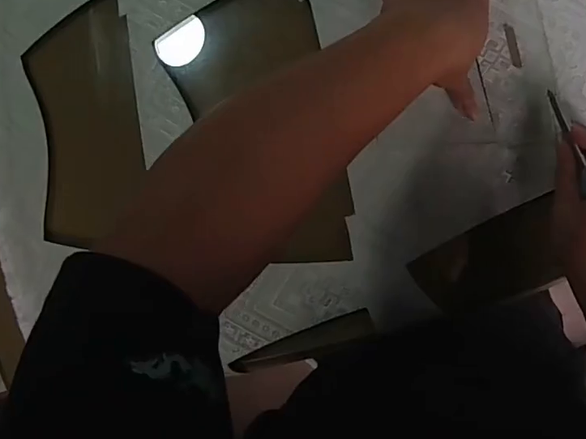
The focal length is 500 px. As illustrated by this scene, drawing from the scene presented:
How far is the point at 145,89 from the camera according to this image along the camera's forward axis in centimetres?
48.5

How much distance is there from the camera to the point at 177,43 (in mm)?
1966

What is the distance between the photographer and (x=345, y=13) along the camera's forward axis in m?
0.434

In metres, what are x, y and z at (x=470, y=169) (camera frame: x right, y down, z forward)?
(0.154, -0.043, 0.413)

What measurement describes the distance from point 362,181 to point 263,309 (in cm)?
15.9

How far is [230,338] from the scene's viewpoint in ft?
1.625

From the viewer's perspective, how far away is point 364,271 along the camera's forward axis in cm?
45.2

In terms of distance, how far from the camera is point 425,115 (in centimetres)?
41.6

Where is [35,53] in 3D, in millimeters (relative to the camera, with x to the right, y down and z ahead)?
(-331, -174, 528)

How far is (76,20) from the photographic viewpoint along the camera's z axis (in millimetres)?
508

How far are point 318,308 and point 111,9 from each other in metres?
0.378

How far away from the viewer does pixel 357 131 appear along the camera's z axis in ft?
0.883

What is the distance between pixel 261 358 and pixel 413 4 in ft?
1.193

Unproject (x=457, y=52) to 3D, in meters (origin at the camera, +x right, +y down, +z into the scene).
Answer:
(0.109, -0.114, 0.311)

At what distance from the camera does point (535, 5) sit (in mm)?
383
